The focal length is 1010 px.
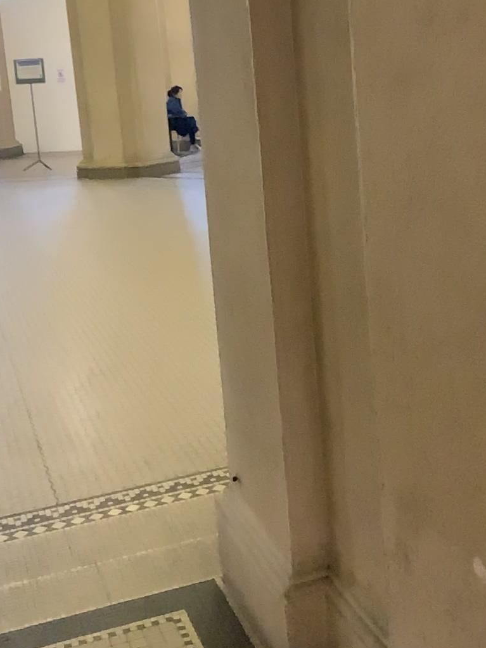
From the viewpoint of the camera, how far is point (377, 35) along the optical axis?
1600 mm

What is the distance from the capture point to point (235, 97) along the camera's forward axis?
95.4 inches

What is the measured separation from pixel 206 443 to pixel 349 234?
215 centimetres

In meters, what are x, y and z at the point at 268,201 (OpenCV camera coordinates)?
(0.06, -0.28, 2.31)

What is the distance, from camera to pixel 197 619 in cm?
286

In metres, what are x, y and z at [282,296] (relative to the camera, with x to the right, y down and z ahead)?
(0.09, -0.06, 2.36)

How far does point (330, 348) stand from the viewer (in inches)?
91.0

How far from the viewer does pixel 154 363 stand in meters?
5.09

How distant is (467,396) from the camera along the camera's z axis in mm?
1513

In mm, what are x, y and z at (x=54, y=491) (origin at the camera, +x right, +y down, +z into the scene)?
(-672, 595, 3795)

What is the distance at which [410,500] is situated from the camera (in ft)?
5.90

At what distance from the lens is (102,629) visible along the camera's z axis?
2.87 m

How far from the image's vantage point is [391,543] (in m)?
1.93
